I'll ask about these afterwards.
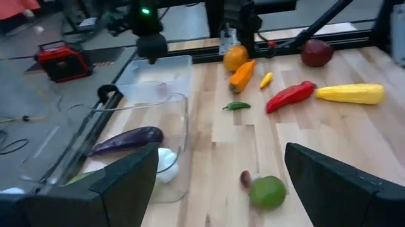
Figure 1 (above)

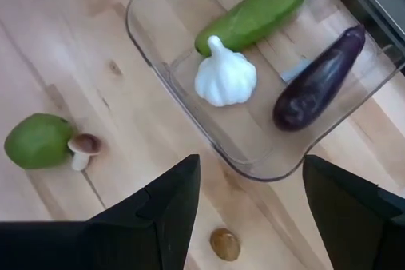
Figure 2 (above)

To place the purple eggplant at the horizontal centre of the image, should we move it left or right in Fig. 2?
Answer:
left
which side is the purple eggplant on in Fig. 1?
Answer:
left
